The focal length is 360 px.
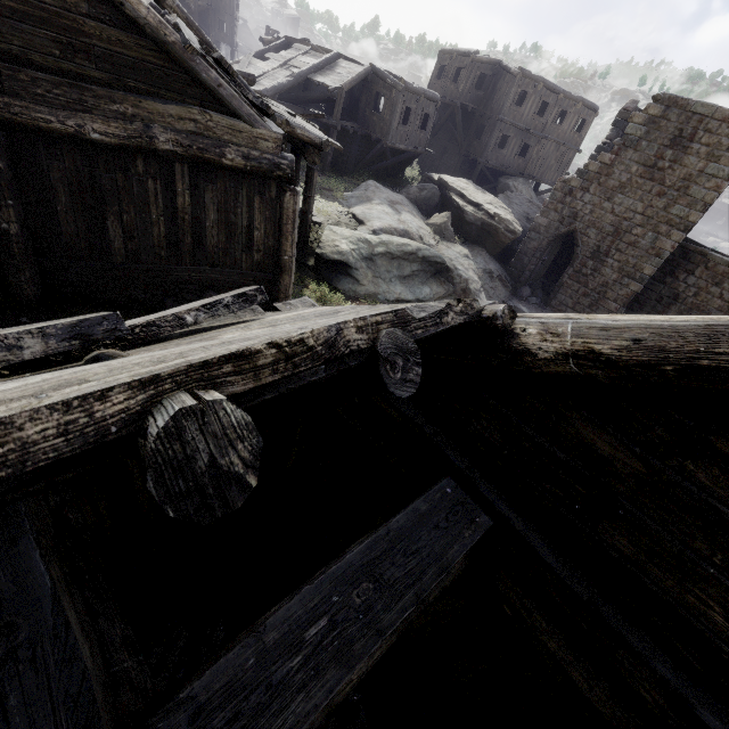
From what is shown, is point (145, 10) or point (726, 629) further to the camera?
point (145, 10)

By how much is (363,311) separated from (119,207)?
6627mm

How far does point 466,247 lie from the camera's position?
19.0 meters

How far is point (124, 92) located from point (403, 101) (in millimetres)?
19364

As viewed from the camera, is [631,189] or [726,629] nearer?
[726,629]

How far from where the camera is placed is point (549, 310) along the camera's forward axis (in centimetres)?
1984

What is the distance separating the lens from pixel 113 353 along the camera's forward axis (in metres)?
1.81

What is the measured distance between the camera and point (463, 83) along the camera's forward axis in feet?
85.5

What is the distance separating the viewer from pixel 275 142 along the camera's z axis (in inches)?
281

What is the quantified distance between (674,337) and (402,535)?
5.36 ft

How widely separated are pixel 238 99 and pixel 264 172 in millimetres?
1206

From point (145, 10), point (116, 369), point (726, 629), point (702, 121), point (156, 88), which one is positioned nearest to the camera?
point (116, 369)

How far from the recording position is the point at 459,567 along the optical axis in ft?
8.25

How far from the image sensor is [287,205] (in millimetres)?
7766

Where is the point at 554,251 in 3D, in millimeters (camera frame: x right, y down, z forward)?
(10439, -6238, 20062)

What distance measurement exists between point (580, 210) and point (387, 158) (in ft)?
40.9

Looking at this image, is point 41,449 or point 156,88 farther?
point 156,88

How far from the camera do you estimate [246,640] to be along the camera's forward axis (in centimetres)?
149

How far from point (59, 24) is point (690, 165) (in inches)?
806

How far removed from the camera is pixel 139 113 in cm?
609

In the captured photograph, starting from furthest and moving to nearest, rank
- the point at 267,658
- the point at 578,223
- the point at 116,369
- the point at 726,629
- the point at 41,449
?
1. the point at 578,223
2. the point at 726,629
3. the point at 267,658
4. the point at 116,369
5. the point at 41,449

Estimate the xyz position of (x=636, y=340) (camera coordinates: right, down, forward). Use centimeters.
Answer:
(127, -11, 170)

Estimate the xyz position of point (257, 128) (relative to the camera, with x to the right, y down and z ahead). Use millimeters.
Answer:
(-2011, -4463, 6883)
